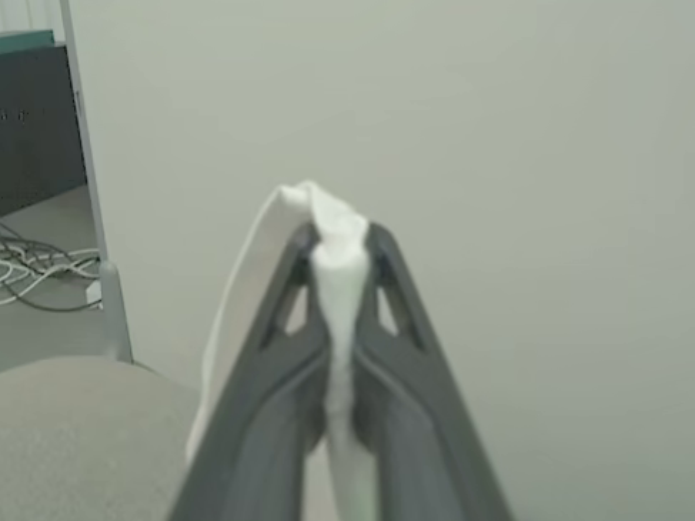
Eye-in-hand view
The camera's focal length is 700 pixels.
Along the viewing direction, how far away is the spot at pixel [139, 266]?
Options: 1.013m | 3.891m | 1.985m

1.013m

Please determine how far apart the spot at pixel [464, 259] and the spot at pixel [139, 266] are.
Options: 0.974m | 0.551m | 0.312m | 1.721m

0.551m

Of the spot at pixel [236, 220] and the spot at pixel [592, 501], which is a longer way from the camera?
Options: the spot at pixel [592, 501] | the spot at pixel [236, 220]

the spot at pixel [236, 220]

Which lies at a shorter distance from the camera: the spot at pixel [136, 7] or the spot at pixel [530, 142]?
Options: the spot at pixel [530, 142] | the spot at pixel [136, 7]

the spot at pixel [530, 142]

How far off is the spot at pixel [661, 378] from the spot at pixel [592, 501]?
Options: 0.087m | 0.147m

0.147m

